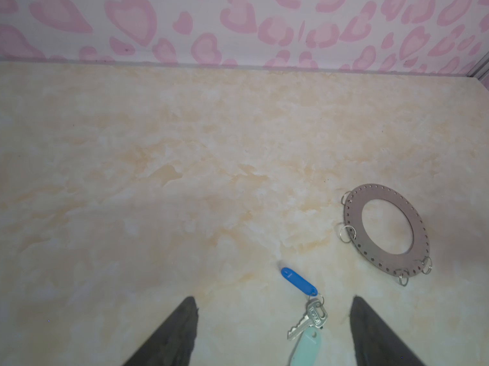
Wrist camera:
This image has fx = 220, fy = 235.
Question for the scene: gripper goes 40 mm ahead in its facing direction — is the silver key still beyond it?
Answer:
yes
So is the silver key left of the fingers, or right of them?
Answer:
right
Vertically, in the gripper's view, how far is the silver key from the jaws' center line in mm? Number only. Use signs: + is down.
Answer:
156
